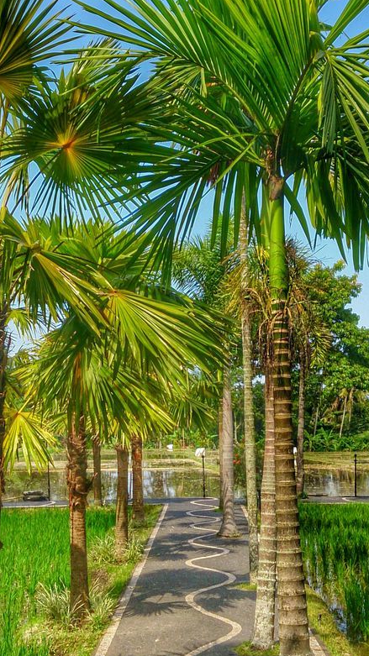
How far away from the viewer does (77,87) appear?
216 inches

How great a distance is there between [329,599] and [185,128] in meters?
9.80

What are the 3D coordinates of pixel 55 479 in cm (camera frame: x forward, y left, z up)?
(3926, 704, -828)

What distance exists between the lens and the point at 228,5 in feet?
13.5

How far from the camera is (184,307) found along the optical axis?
623 centimetres

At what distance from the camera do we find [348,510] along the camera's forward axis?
1880 centimetres

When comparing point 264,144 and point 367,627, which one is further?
point 367,627

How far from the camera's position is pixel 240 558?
15.2 metres

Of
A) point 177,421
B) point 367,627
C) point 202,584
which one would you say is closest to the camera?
point 367,627

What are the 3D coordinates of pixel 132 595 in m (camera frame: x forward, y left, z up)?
(11.70, 0.85, -4.39)

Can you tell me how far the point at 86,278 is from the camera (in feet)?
19.3

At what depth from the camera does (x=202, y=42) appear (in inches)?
196

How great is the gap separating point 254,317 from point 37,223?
4.77m

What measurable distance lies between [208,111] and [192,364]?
1945 mm

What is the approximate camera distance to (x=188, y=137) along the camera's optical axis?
5.05 metres

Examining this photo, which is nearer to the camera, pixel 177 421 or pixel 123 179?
pixel 123 179

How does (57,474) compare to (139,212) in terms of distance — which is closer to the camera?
(139,212)

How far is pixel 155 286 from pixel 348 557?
8.72 m

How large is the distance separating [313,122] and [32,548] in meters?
11.7

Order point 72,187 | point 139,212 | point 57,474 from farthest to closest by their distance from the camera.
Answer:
point 57,474
point 72,187
point 139,212

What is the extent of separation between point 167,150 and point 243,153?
646 mm

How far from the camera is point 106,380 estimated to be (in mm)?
7673

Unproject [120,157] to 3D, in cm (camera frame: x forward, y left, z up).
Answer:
(531, 47, 125)
